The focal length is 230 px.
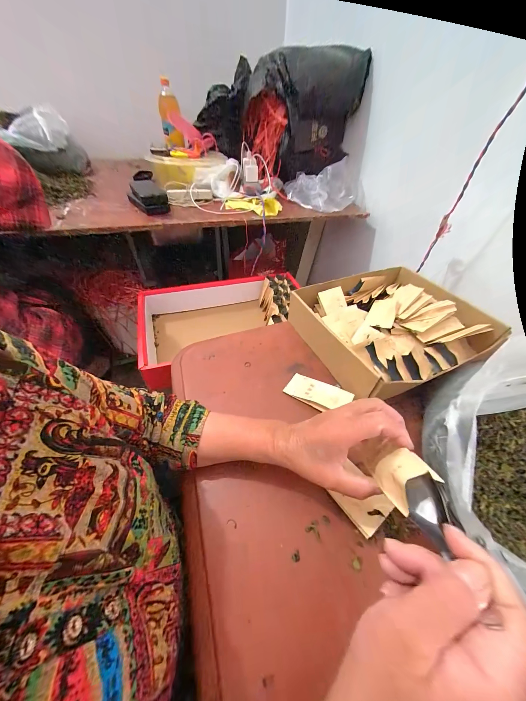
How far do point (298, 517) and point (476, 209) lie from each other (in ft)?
2.280

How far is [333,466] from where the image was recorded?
24.0 centimetres

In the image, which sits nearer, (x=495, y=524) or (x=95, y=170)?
(x=495, y=524)

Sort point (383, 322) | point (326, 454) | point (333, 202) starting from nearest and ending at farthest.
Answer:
point (326, 454) → point (383, 322) → point (333, 202)

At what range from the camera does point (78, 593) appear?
6.37 inches

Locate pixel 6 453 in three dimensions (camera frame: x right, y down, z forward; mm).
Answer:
(-163, 66, 148)

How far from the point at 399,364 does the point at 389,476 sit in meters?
0.215

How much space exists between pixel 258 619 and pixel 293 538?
75mm

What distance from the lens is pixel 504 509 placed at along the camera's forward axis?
0.853 feet

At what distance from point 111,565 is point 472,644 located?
0.762ft

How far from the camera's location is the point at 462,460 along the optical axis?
0.788 feet

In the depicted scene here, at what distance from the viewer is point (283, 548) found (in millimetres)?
272

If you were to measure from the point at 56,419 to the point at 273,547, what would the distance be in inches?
10.42

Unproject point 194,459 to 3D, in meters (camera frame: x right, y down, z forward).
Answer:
(-0.089, 0.143, 0.304)

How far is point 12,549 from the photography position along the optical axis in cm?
13.3

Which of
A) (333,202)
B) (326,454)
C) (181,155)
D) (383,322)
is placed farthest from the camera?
(333,202)

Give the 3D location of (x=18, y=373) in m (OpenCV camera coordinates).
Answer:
(-0.174, 0.016, 0.166)

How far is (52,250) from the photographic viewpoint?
0.777m

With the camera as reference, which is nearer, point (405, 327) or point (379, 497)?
point (379, 497)

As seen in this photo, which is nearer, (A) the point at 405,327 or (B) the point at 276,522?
(B) the point at 276,522

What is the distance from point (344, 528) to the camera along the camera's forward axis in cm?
28.3

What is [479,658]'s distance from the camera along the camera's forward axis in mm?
121

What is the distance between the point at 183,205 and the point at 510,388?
2.816ft
